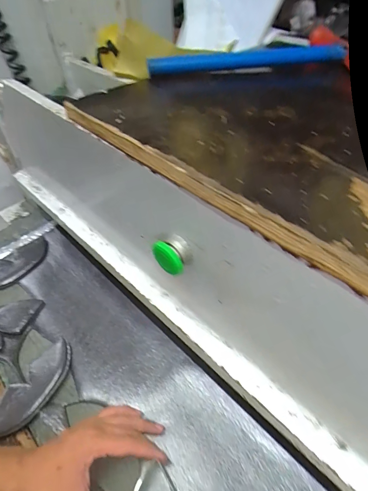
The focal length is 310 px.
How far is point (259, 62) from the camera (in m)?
0.391
